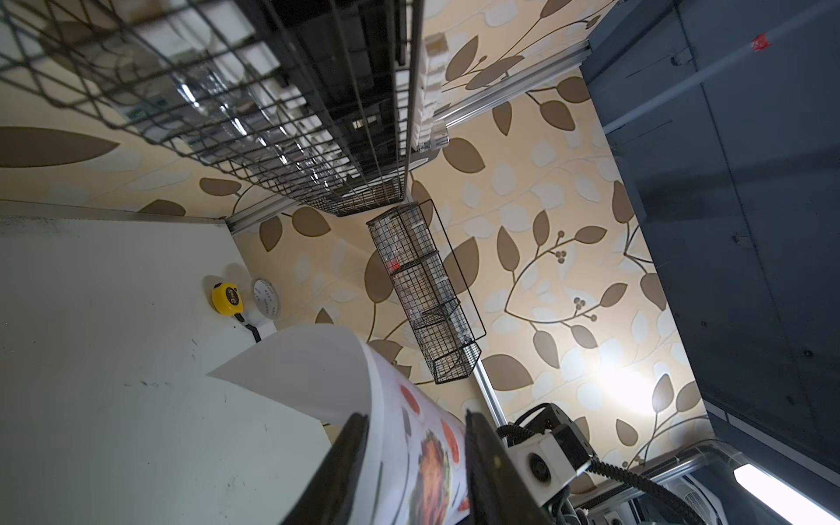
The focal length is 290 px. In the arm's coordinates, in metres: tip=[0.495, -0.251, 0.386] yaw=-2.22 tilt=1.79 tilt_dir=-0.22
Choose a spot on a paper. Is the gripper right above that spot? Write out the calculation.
Paper: at (424, 476)
Where the gripper would land: (393, 442)
Gap right in the image ≈ 0.020 m
Gap up in the image ≈ 0.010 m, ignoring height (the point only appears below the landing spot because of the viewpoint)
Image right, in the arm's axes = (cos(yaw), sin(yaw)) = (cos(-2.22), sin(-2.22)) = (-0.605, -0.797)
Image up, in the arm's axes = (-sin(yaw), cos(yaw)) = (0.797, -0.605)
Move = gap right × image right + gap up × image up = 0.020 × (-0.605, -0.797) + 0.010 × (0.797, -0.605) = (-0.004, -0.022) m
Target = tip + move = (0.495, -0.251) + (-0.004, -0.022) = (0.491, -0.273) m
Distance to move = √((-0.004)² + (-0.022)²) = 0.022 m
Lined up (within 0.02 m)? 0.022 ≥ 0.02, so no
